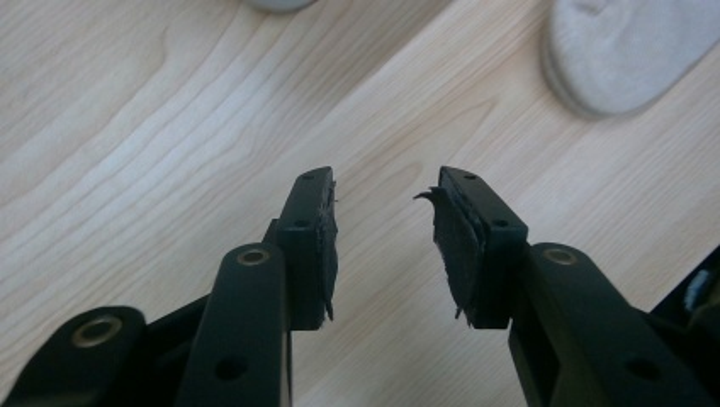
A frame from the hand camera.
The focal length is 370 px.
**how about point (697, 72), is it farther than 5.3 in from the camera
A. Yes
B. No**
A

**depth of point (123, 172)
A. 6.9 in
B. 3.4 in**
A

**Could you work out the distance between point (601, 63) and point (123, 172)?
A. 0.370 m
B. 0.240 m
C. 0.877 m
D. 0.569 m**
B

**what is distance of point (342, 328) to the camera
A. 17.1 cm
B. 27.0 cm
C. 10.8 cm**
A

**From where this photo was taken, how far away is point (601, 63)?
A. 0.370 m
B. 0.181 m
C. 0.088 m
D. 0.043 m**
B

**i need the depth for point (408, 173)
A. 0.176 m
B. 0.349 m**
A

